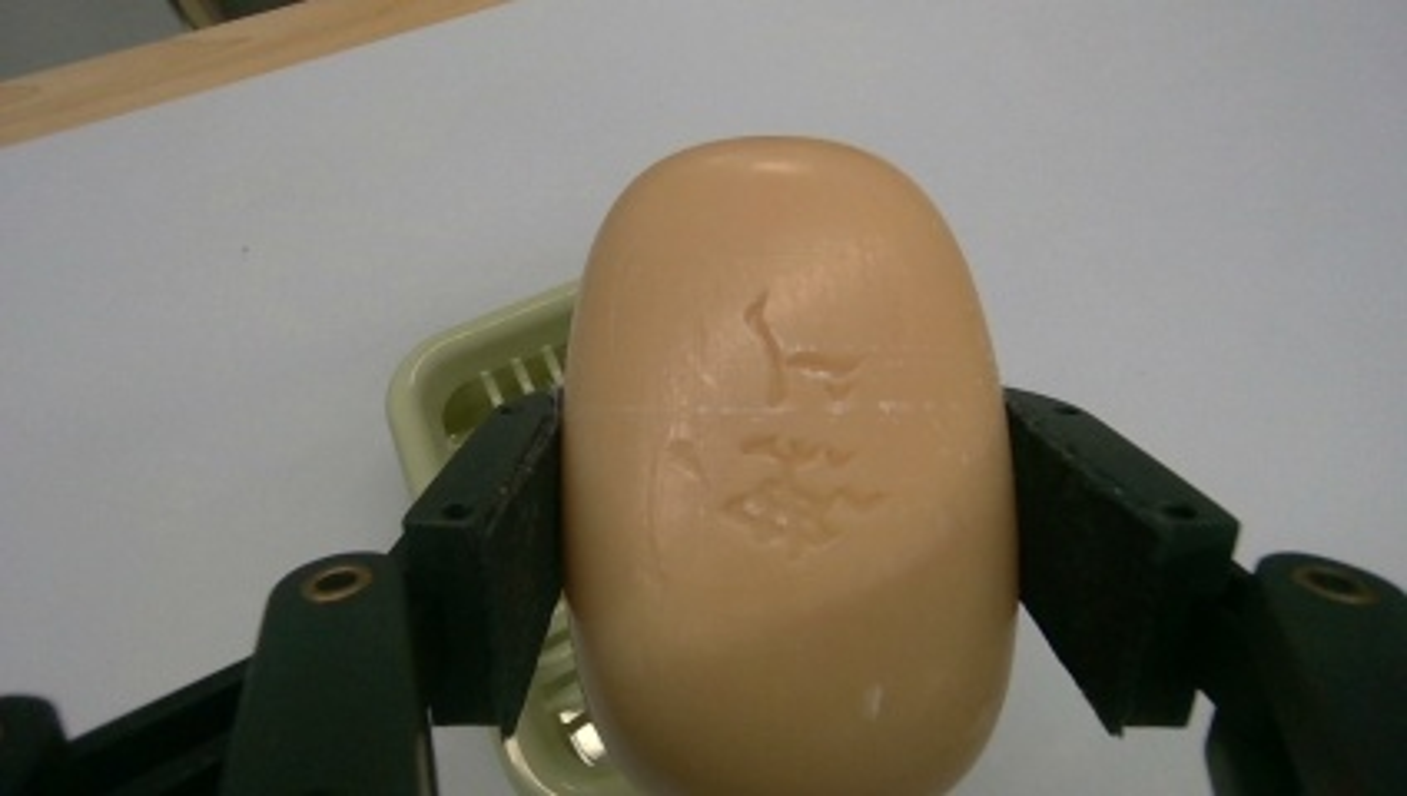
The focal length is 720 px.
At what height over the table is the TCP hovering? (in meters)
About 0.084 m.
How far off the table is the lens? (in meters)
About 0.187 m.
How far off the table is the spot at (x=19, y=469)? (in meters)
About 0.000 m.
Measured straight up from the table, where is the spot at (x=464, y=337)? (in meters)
About 0.031 m.
